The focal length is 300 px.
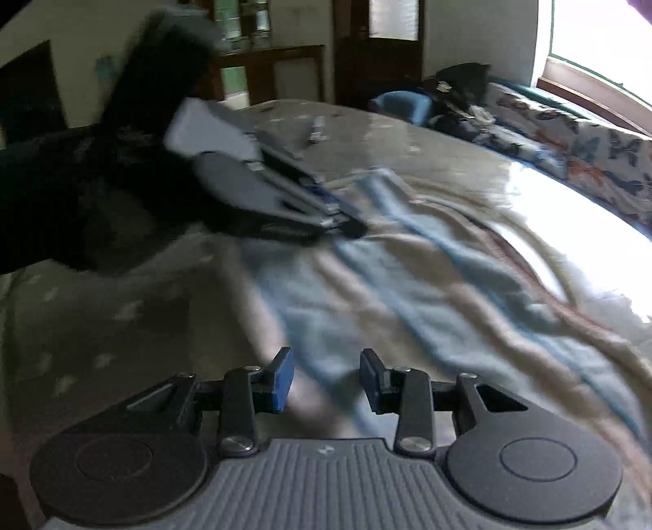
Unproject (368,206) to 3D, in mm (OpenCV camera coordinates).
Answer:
(41, -74, 284)

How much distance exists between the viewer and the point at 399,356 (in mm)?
177

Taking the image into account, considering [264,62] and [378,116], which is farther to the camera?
[264,62]

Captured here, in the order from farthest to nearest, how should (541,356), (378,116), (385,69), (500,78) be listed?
(385,69)
(500,78)
(378,116)
(541,356)

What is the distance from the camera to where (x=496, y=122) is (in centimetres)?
133.5

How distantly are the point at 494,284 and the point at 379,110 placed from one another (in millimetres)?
1358

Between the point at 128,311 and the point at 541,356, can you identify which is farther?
the point at 128,311

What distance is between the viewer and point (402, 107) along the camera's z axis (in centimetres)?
121.7

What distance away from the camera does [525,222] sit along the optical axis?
0.282 metres

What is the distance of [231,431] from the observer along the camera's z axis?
6.0 cm

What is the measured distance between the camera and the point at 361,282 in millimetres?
221

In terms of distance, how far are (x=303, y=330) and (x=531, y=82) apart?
211.2 cm

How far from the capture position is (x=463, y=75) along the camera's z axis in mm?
1384

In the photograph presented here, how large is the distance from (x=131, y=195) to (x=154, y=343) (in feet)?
0.358

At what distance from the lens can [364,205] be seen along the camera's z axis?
28.4 cm

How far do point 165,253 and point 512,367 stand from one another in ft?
0.980

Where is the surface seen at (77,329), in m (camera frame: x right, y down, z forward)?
(-0.216, 0.040, 0.195)

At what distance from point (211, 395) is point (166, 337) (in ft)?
0.435

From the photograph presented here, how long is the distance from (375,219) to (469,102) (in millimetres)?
1481

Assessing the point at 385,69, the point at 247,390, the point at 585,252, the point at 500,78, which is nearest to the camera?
the point at 247,390

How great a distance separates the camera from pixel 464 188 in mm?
329

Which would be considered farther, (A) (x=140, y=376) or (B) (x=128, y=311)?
(B) (x=128, y=311)

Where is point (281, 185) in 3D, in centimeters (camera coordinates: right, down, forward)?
(-2.6, -5.8, 17.1)
